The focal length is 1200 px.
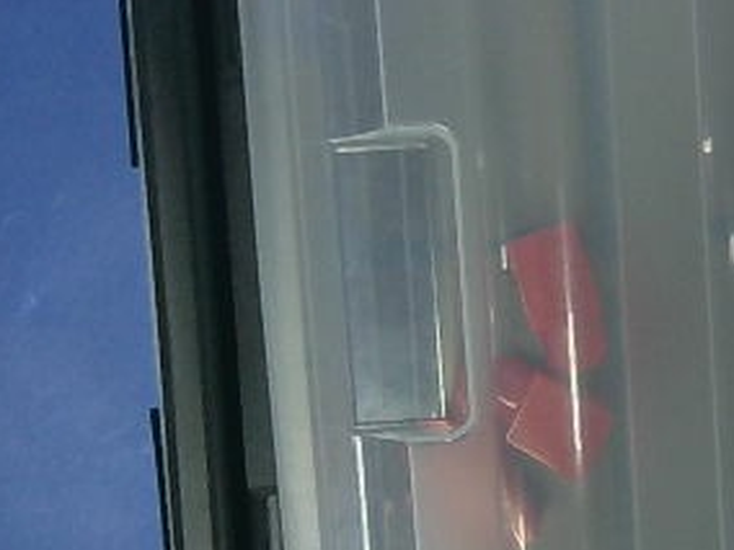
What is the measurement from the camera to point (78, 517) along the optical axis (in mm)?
510

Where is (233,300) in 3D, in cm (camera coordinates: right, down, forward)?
(-3.0, 0.6, 28.5)

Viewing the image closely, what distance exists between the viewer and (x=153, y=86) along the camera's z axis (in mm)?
283

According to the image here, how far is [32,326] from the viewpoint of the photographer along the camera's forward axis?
1.669 ft

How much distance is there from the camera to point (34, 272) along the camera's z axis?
0.507 metres

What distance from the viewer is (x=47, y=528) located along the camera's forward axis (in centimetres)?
51.2

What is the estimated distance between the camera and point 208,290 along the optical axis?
0.280 meters

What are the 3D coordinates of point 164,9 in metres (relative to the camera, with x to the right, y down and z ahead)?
(-0.045, -0.060, 0.283)

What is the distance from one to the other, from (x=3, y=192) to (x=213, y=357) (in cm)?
25.6

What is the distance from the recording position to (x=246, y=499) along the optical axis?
287 mm

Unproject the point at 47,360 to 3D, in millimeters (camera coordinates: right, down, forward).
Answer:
(-127, 35, 508)

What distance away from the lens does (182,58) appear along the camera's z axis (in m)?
0.283

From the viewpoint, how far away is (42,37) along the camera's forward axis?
50.1cm
